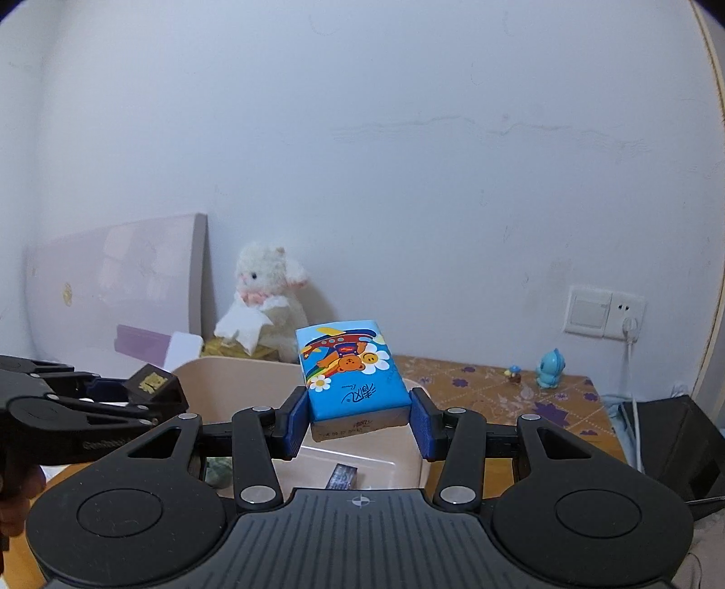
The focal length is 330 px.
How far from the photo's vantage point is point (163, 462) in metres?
0.06

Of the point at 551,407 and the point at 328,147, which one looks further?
the point at 328,147

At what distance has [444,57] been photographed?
468 mm

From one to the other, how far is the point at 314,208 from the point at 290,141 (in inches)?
6.07

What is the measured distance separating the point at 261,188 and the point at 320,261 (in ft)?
0.69

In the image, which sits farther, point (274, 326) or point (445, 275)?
point (445, 275)

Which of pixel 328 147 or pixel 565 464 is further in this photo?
pixel 328 147

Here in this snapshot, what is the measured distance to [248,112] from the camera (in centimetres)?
61.8

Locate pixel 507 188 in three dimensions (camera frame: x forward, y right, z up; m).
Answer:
(0.521, 0.257, 0.228)

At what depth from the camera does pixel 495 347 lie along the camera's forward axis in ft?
2.03

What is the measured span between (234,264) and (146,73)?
0.71 metres

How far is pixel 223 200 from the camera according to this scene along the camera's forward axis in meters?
0.71

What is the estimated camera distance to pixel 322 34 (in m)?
0.51

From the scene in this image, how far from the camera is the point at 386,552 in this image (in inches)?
1.73

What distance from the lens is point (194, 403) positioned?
0.39 metres

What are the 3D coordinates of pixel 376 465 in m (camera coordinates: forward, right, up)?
(0.378, 0.020, -0.173)

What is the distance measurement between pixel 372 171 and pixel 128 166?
0.77 metres

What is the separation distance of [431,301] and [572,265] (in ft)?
0.92

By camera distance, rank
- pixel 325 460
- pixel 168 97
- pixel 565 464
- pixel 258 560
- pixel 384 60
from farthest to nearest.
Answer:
pixel 168 97 → pixel 384 60 → pixel 325 460 → pixel 565 464 → pixel 258 560

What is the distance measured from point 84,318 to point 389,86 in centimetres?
118.8

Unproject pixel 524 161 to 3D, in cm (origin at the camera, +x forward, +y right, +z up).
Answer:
(49.4, 28.8, 27.5)

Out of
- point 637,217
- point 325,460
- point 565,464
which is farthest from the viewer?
point 637,217

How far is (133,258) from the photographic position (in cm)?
78.1
